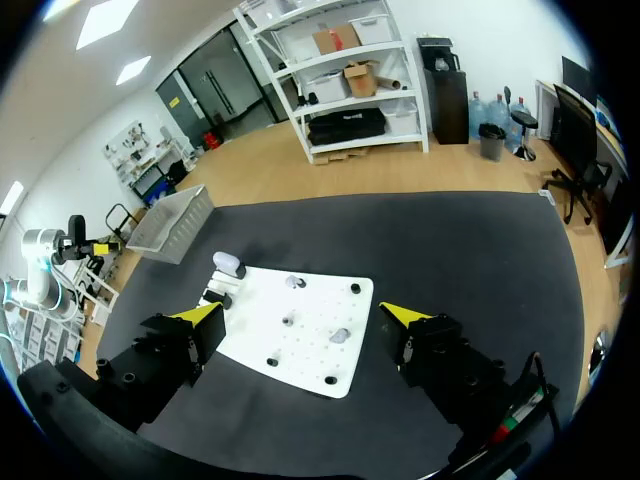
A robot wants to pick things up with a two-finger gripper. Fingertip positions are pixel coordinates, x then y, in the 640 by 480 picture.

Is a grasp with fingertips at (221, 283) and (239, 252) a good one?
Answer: Yes

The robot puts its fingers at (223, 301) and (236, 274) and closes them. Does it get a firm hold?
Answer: No

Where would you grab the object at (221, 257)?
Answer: [[227, 279], [239, 257]]

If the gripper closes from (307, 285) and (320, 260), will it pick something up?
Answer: No

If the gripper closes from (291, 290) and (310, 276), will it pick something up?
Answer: Yes

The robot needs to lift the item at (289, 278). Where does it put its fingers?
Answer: [[287, 296], [306, 268]]

